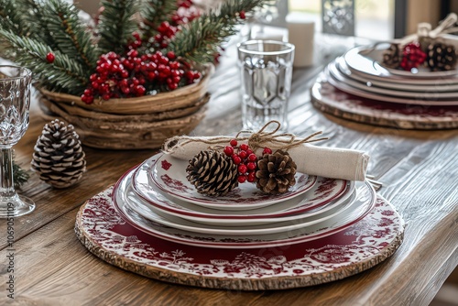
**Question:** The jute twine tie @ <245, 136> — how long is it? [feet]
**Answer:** 0.6ft

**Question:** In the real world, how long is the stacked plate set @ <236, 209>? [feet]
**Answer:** 0.9ft

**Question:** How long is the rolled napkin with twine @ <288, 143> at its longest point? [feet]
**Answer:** 0.7ft

